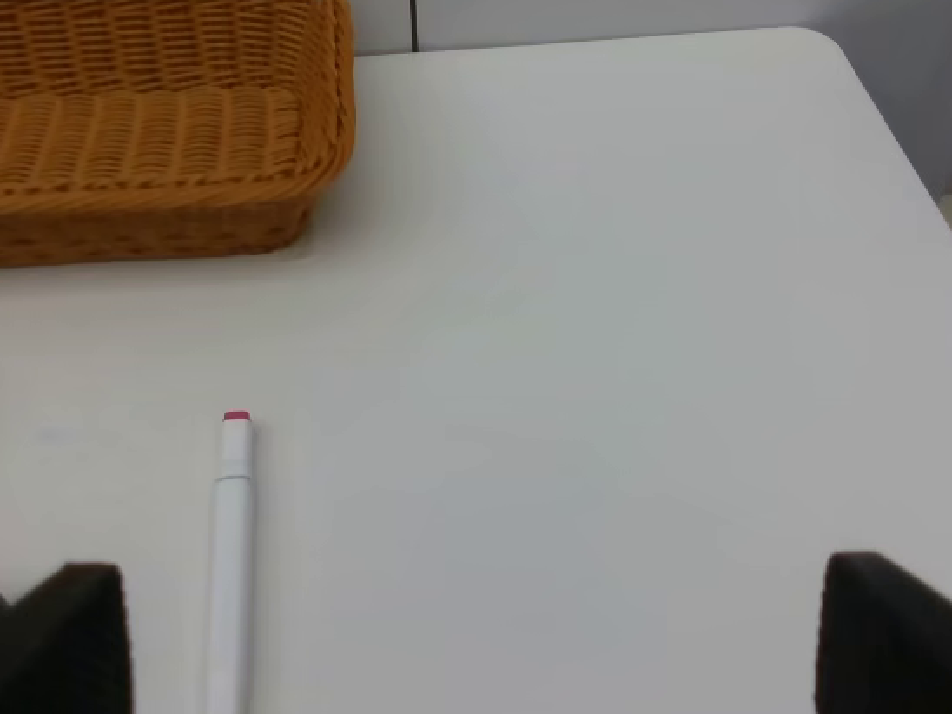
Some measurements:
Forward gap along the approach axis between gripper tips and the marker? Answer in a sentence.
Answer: In the pointing direction, the distance still to close between the jaws and the marker is 27.8 cm.
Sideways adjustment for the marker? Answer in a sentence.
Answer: Seen from the wrist camera, the marker is offset from the fingertips by 9.0 cm left.
